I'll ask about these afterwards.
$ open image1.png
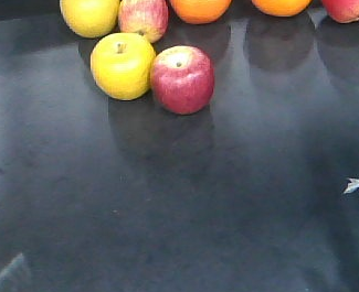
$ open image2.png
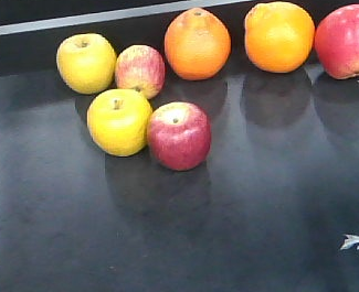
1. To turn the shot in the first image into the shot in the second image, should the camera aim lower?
No.
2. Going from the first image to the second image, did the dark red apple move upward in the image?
No.
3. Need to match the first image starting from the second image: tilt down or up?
Down.
